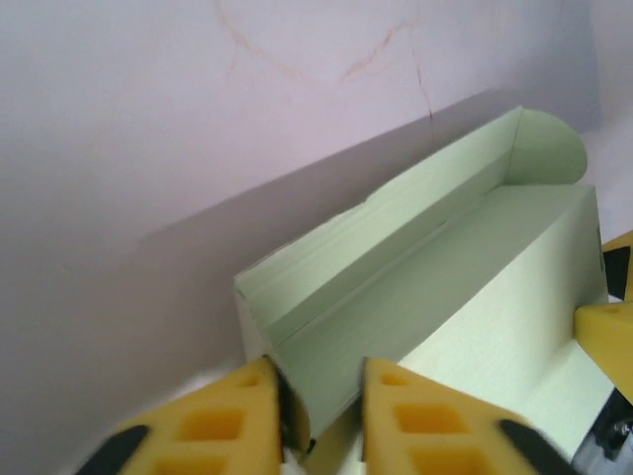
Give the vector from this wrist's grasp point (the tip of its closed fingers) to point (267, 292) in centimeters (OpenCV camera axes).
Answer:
(-1.4, -2.1, 0.5)

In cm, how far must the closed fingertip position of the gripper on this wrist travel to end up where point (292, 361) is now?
0.9

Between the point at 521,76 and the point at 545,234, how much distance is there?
10.0 cm

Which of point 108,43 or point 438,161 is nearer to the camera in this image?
point 108,43

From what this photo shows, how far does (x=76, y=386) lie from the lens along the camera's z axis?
0.087 metres

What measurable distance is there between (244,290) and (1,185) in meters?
0.054

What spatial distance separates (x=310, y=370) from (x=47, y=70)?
3.38 inches

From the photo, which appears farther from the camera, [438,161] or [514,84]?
[514,84]

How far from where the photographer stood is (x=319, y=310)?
0.110 metres

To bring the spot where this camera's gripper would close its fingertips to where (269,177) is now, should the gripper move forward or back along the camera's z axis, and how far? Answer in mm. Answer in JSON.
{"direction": "forward", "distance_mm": 19}

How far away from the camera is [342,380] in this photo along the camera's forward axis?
0.287 ft

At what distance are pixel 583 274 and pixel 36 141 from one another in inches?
7.08

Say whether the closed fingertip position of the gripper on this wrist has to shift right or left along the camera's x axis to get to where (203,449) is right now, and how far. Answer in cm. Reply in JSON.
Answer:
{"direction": "left", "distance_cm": 1.9}

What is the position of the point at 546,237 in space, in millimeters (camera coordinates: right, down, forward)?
(77, 0, 129)

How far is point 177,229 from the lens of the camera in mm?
98

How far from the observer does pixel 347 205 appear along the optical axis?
0.130 meters

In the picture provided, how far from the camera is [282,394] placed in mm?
73

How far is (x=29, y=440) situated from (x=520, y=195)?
0.563 feet

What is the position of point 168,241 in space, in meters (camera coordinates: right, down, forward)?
(-0.037, 0.001, 0.097)

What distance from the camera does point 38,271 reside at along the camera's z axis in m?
0.082

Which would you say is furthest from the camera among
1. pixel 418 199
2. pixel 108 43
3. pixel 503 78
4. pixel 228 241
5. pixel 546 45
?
pixel 546 45

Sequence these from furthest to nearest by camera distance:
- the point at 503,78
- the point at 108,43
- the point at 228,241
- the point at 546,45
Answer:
the point at 546,45 > the point at 503,78 > the point at 228,241 > the point at 108,43

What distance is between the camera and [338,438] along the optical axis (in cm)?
8.1

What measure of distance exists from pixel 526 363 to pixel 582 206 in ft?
0.205

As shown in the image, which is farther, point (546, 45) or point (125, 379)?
point (546, 45)

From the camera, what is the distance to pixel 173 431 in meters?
0.061

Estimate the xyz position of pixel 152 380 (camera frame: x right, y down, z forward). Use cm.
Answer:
(-4.1, 3.6, 9.7)
